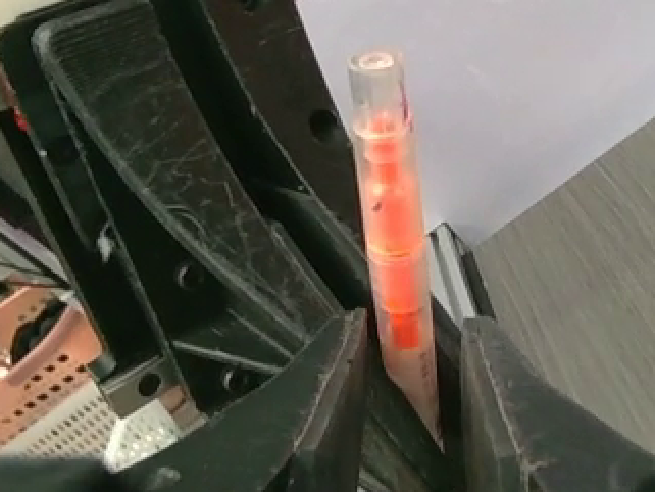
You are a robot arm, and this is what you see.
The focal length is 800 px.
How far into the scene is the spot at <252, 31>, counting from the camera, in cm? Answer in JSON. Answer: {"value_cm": 17.2}
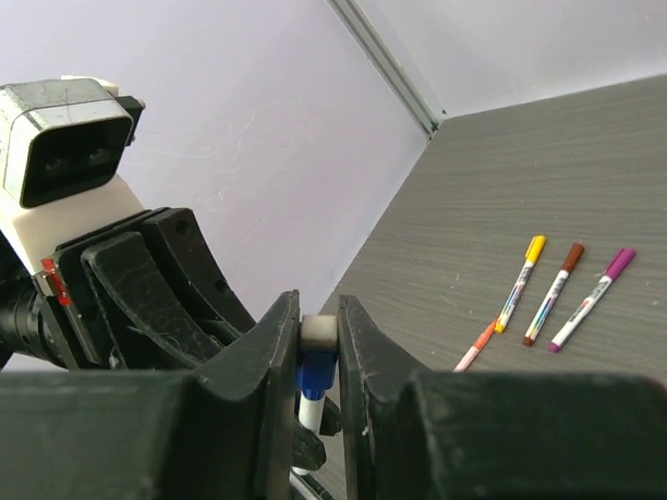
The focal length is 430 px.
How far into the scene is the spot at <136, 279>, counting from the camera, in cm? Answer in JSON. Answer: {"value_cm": 16.4}
